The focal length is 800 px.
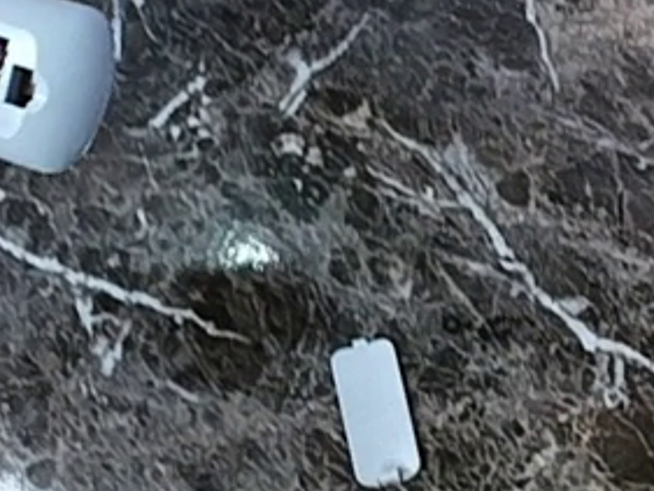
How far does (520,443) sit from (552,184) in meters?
0.115

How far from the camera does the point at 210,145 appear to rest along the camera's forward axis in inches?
15.70

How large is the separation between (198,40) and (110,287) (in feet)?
0.475

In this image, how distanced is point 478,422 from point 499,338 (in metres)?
0.037

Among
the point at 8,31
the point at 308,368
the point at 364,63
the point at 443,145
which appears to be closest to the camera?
the point at 8,31

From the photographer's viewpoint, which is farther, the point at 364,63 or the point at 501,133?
the point at 364,63

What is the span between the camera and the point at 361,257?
14.17 inches

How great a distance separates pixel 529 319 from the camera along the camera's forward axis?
0.333 meters

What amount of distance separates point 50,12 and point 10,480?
262 millimetres

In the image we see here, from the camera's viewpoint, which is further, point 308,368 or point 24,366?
point 24,366

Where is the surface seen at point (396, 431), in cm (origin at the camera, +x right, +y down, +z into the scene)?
(3.0, 7.7, 32.5)

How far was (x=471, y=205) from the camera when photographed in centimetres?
35.6

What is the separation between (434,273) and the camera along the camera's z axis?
349mm

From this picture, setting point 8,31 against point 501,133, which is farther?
point 501,133

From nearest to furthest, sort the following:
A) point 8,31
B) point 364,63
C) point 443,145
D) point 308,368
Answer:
point 8,31 < point 308,368 < point 443,145 < point 364,63

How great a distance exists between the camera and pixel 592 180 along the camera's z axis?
34.8 cm

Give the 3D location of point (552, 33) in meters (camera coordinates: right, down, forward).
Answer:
(0.114, -0.103, 0.377)

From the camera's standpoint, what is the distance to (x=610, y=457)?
0.305 m

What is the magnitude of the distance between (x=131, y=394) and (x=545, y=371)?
187 millimetres

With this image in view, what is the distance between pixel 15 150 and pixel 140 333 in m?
0.195

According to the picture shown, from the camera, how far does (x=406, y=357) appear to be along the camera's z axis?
1.113ft

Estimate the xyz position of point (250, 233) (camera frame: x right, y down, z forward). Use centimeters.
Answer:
(-3.6, -0.5, 37.6)

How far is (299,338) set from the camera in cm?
35.3
